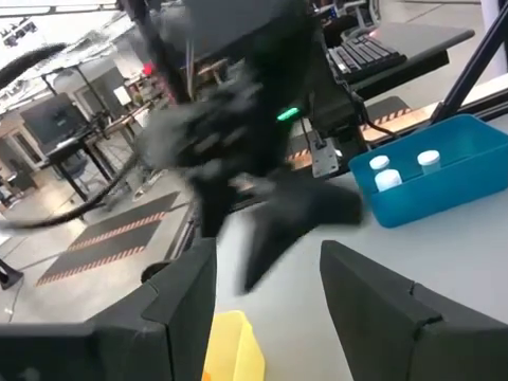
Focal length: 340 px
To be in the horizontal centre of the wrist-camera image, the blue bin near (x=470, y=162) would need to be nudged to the left.
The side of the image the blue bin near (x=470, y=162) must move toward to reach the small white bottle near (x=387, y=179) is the left.
